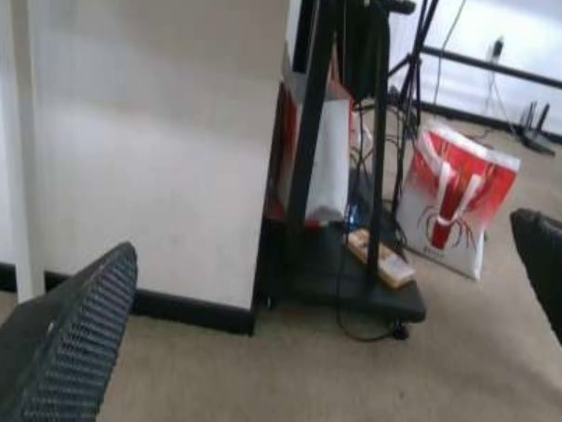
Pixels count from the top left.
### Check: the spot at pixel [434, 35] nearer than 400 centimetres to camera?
Yep

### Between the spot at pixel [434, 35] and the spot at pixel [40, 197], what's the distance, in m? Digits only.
2.510

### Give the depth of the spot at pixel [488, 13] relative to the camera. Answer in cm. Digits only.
274.1

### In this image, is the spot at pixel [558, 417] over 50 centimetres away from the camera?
Yep

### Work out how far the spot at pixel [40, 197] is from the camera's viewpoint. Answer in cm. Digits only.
87.3

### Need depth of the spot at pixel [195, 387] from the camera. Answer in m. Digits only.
0.854

